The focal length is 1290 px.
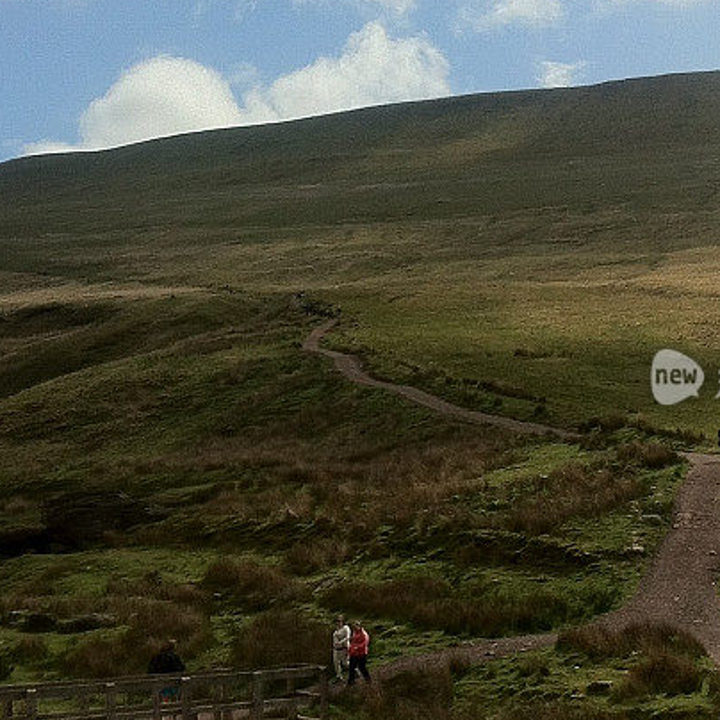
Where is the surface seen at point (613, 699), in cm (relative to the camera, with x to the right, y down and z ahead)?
(568, 761, 2895)

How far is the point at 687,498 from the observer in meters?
45.6

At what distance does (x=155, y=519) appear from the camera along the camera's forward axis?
58170mm

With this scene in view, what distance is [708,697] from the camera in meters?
28.1

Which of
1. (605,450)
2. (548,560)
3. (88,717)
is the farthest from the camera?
(605,450)

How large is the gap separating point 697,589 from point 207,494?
28641mm

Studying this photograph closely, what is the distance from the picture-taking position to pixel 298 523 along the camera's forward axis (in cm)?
5135

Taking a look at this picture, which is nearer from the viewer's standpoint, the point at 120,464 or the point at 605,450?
the point at 605,450

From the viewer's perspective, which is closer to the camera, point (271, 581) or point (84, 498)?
point (271, 581)

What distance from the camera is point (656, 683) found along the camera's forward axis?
29.2m

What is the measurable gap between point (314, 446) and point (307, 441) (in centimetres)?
181

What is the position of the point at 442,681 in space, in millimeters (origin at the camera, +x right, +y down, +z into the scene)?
(2041, 7952, 31840)

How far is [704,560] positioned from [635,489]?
7.04 metres

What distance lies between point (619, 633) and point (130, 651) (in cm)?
1398

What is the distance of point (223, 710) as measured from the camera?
25487 millimetres

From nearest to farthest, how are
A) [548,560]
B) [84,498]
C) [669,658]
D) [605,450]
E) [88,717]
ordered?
[88,717] → [669,658] → [548,560] → [605,450] → [84,498]

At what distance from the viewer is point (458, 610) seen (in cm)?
3748

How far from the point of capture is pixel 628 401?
66654mm

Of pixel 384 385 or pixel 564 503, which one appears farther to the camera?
pixel 384 385

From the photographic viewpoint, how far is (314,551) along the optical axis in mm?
46516

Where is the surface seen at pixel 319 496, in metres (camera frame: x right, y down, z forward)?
(-1.74, 5.93, 55.84)

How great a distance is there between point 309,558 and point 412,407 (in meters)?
23.5

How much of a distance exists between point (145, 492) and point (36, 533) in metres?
5.73
